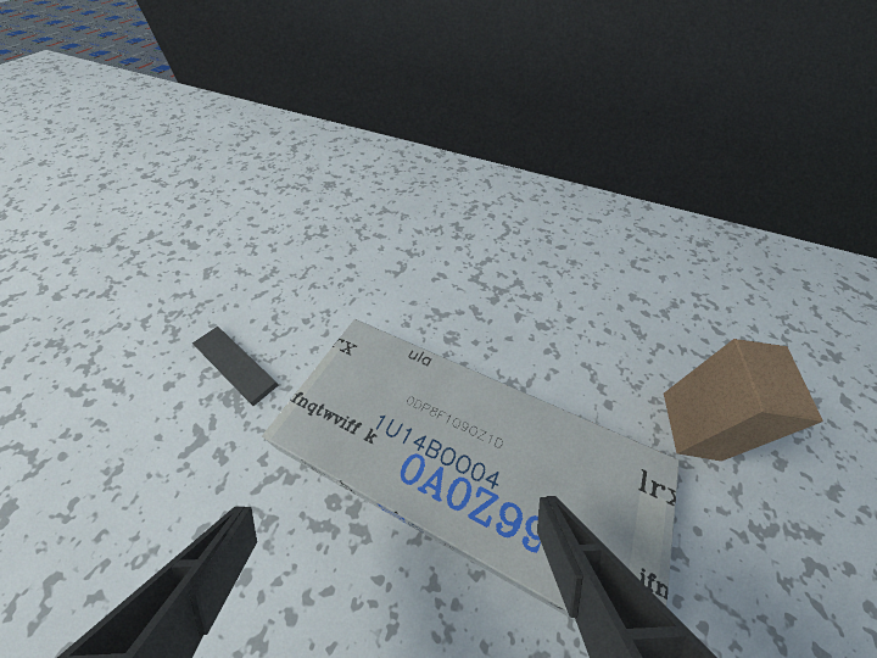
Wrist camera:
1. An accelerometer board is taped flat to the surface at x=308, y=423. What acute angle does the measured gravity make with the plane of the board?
90°.
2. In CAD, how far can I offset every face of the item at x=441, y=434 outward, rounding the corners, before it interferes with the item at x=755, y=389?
1.9 cm.
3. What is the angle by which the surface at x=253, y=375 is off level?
0°.
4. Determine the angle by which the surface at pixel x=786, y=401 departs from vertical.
90°.
